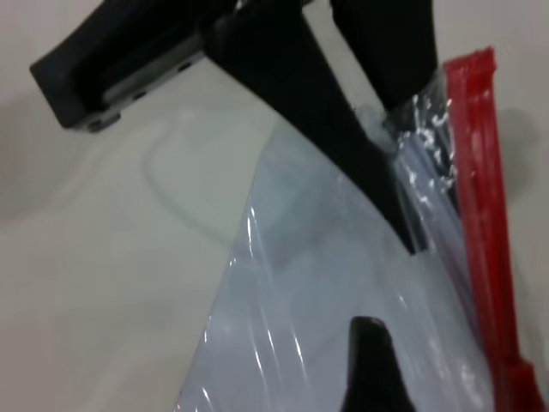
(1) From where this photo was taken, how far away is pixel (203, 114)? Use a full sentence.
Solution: Pixel (203, 114) sits 33.9 centimeters from the camera.
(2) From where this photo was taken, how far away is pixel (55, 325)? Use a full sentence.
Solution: Pixel (55, 325) sits 31.9 centimeters from the camera.
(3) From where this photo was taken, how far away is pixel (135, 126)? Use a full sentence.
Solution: Pixel (135, 126) sits 35.7 centimeters from the camera.
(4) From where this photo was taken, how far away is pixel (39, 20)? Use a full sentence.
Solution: Pixel (39, 20) sits 43.5 centimeters from the camera.
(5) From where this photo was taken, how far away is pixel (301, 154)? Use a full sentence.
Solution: Pixel (301, 154) sits 29.9 centimeters from the camera.
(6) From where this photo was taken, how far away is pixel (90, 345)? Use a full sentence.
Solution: Pixel (90, 345) sits 30.6 centimeters from the camera.
